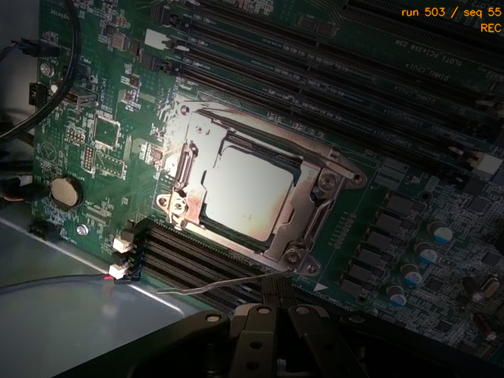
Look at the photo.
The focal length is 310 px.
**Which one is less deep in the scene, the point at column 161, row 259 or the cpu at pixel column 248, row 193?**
It looks like the cpu at pixel column 248, row 193 is nearer.

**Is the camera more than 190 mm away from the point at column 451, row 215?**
nope

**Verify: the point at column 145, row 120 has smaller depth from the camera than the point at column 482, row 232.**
nope

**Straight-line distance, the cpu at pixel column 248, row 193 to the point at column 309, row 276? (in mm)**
I'd say 60 mm.

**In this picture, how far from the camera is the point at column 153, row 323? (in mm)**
Depth: 183 mm.

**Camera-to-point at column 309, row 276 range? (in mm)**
It's roughly 174 mm from the lens.

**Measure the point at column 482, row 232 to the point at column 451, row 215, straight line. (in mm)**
About 15 mm.

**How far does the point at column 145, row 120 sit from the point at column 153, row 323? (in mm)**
About 118 mm.

